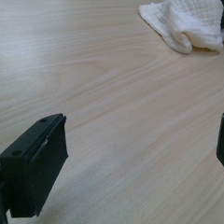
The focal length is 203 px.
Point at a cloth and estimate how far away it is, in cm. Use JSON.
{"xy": [186, 23], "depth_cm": 30.3}
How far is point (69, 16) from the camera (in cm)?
28.0
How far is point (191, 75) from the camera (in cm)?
27.1
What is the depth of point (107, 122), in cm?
18.0
